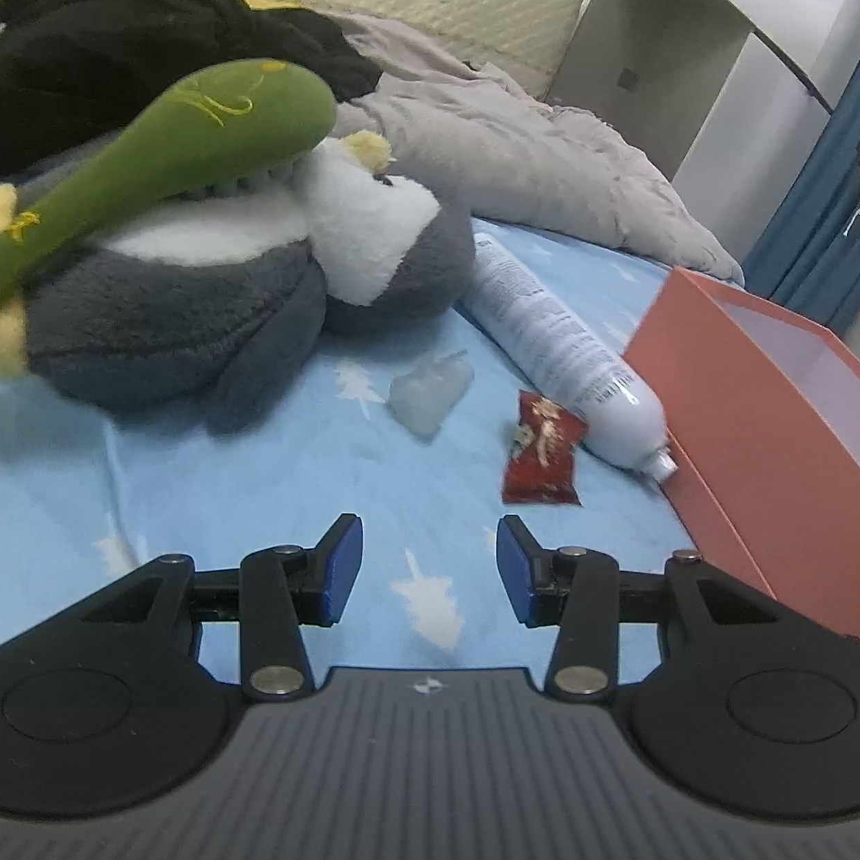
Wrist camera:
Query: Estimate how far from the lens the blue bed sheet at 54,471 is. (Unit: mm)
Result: Approximately 187 millimeters
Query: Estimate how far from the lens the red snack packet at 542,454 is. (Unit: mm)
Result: Approximately 291 millimeters
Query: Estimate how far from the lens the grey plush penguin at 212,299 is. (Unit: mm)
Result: Approximately 209 millimeters
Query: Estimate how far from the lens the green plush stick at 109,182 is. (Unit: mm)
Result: Approximately 174 millimeters
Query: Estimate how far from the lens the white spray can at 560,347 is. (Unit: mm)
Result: Approximately 338 millimeters
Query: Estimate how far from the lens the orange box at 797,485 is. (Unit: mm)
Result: Approximately 236 millimeters
